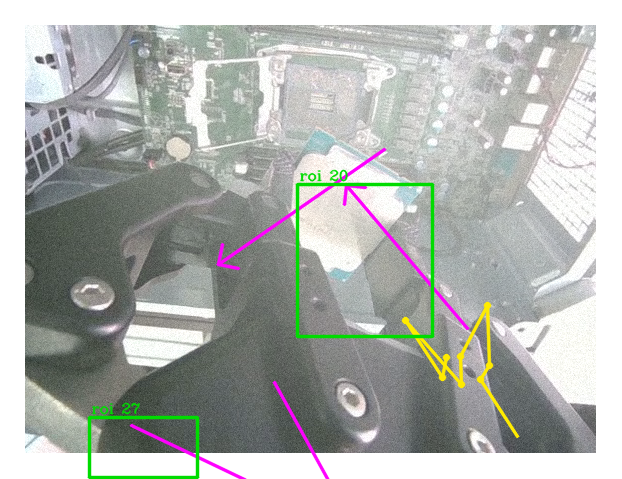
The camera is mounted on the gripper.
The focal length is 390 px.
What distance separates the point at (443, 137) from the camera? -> 316 mm from the camera.
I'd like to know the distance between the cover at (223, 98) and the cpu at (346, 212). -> Around 203 mm, point to point.
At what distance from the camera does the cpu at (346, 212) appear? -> The cpu at (346, 212) sits about 143 mm away.
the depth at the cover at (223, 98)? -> Its depth is about 301 mm.
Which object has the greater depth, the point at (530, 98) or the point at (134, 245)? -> The point at (530, 98) is more distant.
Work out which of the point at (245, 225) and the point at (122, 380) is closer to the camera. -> The point at (122, 380) is nearer the lens.
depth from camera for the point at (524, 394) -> Around 92 mm.
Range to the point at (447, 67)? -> About 285 mm.
